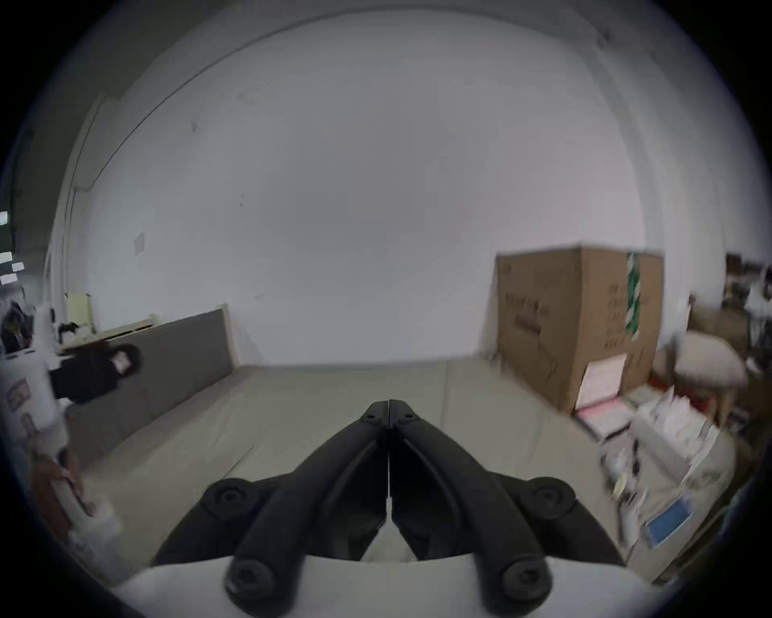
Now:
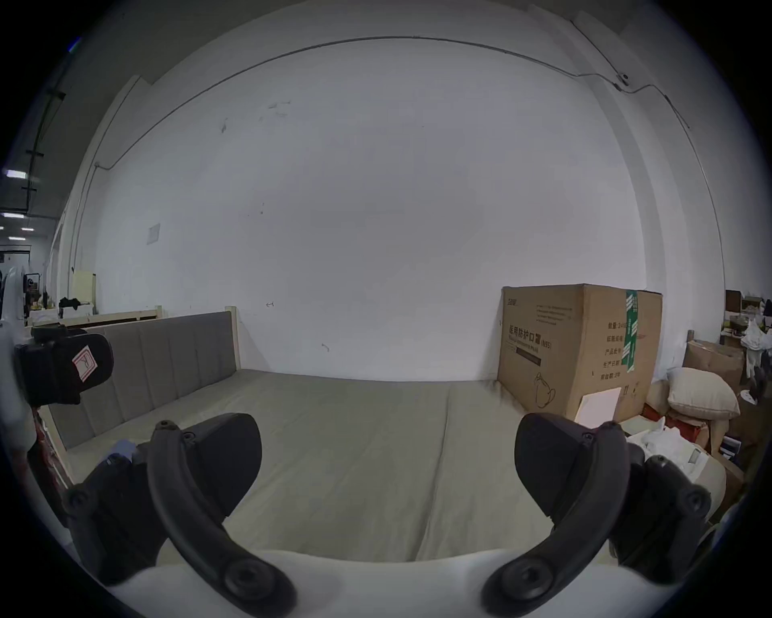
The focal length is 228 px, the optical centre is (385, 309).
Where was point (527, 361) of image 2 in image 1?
[526, 330]
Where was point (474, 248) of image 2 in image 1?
[462, 217]
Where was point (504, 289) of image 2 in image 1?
[498, 256]
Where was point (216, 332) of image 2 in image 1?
[212, 331]
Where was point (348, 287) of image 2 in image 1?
[335, 270]
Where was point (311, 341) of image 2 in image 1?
[304, 329]
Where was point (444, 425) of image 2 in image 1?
[445, 403]
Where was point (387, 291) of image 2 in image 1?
[375, 270]
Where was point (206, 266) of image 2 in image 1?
[193, 267]
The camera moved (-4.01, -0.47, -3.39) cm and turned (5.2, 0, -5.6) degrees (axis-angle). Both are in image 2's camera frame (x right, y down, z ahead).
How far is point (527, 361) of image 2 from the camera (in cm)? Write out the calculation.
In image 1: (526, 330)
Lens distortion: too large to triangulate
Depth by eye ≈ 81.2 cm
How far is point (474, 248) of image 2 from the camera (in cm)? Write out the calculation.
In image 1: (462, 217)
Lens distortion: too large to triangulate
Depth by eye ≈ 108.2 cm
